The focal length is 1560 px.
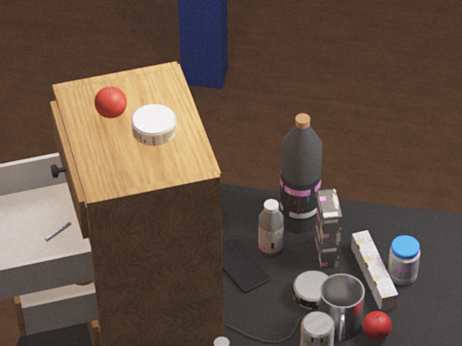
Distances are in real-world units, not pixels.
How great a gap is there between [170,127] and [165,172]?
0.304 feet

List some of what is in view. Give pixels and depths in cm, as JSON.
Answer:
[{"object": "bottle", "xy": [300, 176], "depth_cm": 332.9}, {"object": "can", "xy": [308, 289], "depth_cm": 330.1}]

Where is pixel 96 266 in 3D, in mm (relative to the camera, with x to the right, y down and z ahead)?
(-255, 177, 2960)

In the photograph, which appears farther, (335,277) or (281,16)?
(281,16)

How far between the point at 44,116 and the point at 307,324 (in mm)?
2025

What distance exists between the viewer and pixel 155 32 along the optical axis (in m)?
5.22

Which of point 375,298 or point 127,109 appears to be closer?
point 127,109

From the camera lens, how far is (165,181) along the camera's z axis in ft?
9.42

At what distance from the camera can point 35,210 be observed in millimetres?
3152

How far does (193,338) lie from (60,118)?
541 mm

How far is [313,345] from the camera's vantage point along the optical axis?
3125 millimetres

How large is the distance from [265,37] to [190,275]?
2256 millimetres

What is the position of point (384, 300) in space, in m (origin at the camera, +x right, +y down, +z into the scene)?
(0.322, 0.269, 3.278)

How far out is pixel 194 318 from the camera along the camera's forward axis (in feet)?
10.34

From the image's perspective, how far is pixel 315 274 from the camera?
3329 millimetres

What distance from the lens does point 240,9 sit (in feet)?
17.40

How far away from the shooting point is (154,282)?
3.04 metres
